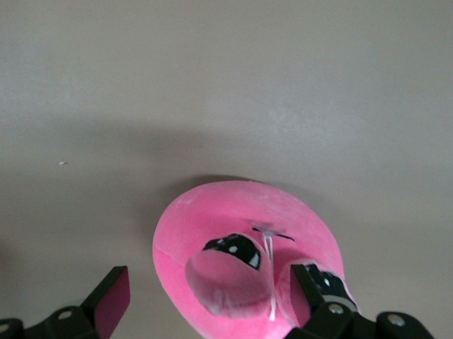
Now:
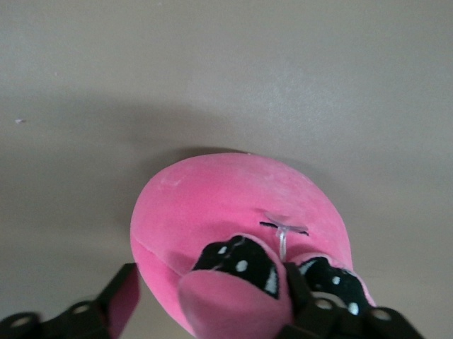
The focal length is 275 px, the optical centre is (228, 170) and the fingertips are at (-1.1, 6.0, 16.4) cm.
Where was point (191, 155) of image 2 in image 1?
[204, 182]
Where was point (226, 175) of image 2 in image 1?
[227, 194]
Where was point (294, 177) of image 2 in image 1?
[286, 198]
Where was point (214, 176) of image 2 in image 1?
[218, 195]
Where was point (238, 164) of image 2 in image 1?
[239, 187]
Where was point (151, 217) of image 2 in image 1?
[169, 227]
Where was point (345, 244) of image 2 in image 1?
[333, 252]
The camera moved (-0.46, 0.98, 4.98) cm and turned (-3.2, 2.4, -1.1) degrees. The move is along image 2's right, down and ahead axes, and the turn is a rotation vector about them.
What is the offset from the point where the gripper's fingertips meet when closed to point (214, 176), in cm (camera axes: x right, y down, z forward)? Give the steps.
Match in image 1: (218, 195)
Lens distortion: small
With the camera's turn undone = (218, 195) rotated by (3.2, -2.4, 1.1) degrees = (206, 179)
Parallax in x = 206 - 214 = -8 px, too small to triangulate
Depth by eye ≈ 22.3 cm
Right of the camera = (x - centre x) · depth / focal length = (214 - 228) · 22.3 / 275 = -1.1 cm
Down from the camera = (y - centre y) · depth / focal length = (176 - 170) · 22.3 / 275 = 0.5 cm
Offset = (right, down, depth) - fingertips = (-1.1, 0.5, 22.3) - (-1.1, 6.0, 16.4) = (0.0, -5.5, 5.9) cm
Between the fingers? no
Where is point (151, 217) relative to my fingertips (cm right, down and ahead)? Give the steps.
Match in image 1: (169, 227)
Lens distortion: small
With the camera's turn undone = (169, 227) rotated by (3.2, -2.4, 1.1) degrees = (157, 210)
Parallax in y = 210 - 217 = -7 px, too small to triangulate
Depth by eye ≈ 21.2 cm
Right of the camera = (x - centre x) · depth / focal length = (151 - 228) · 21.2 / 275 = -5.9 cm
Down from the camera = (y - centre y) · depth / focal length = (217 - 170) · 21.2 / 275 = 3.6 cm
Offset = (right, down, depth) - fingertips = (-5.9, 3.6, 21.2) - (-1.1, 6.0, 16.4) = (-4.8, -2.4, 4.8) cm
Between the fingers? no
